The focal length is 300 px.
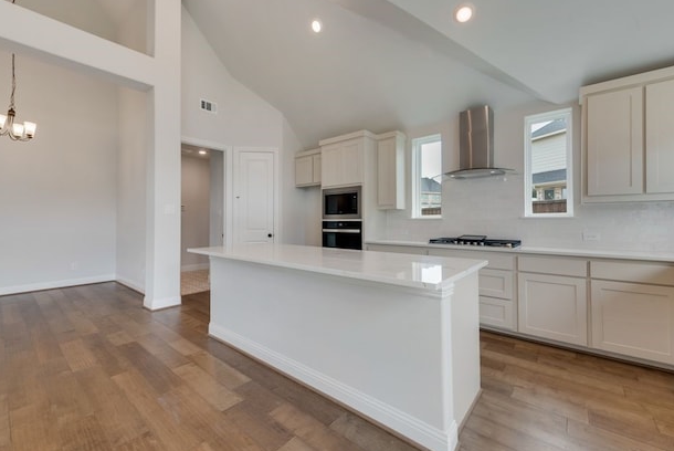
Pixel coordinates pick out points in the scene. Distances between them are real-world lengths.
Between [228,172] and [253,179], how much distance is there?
423 millimetres

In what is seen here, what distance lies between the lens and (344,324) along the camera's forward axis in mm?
1856

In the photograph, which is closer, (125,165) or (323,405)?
(323,405)

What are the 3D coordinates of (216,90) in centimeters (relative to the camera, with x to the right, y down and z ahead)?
(-197, -220, 484)

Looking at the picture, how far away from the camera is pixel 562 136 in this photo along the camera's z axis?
10.2 ft

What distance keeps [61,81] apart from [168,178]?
115 inches

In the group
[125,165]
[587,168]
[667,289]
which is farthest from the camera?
[125,165]

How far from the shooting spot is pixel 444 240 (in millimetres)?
3470

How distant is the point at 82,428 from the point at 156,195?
2.70 meters

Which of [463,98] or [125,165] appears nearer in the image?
[463,98]

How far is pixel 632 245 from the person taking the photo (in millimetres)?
2685

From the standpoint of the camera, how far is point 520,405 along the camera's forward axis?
73.5 inches

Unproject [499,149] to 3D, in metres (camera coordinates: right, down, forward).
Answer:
(1.88, -0.87, 3.40)

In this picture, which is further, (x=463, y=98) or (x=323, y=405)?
(x=463, y=98)

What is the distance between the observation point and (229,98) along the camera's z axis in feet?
16.4

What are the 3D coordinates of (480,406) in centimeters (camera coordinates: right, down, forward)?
(89, 113, 185)

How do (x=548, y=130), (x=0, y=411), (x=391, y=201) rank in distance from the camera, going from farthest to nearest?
(x=391, y=201), (x=548, y=130), (x=0, y=411)

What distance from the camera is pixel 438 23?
215 cm

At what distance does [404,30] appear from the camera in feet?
7.63

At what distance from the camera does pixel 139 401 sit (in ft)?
6.23

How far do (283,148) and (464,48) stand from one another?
3.57 metres

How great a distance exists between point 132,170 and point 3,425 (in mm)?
3935

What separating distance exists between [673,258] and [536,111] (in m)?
1.80
